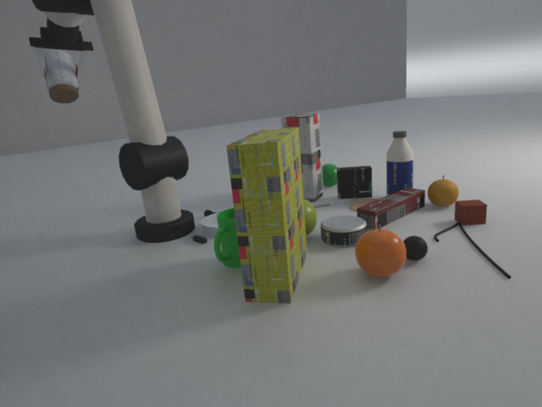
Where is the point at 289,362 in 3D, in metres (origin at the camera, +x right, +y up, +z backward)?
(0.020, -0.171, -0.419)

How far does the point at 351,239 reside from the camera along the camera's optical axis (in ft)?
2.270

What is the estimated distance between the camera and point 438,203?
853 mm

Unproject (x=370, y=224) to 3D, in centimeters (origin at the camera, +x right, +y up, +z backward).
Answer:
(19.7, -4.1, -77.2)

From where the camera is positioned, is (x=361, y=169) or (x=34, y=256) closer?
(x=34, y=256)

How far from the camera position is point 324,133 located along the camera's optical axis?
2.362 m

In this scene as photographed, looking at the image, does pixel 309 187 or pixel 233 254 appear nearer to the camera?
pixel 233 254

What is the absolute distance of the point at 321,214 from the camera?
89.5 centimetres

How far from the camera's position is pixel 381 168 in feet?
4.254

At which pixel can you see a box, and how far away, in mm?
(269, 213), 501 mm

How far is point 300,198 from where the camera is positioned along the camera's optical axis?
629 millimetres

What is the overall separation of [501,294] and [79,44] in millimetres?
963

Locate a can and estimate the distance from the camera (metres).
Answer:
[343,230], 0.690 metres

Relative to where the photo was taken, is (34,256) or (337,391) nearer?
(337,391)

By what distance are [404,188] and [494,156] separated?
636mm

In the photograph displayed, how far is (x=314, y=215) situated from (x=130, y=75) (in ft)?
1.469

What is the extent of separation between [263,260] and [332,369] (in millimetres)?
169

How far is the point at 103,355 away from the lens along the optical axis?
46.1 centimetres

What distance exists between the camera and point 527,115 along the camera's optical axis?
7.633 ft
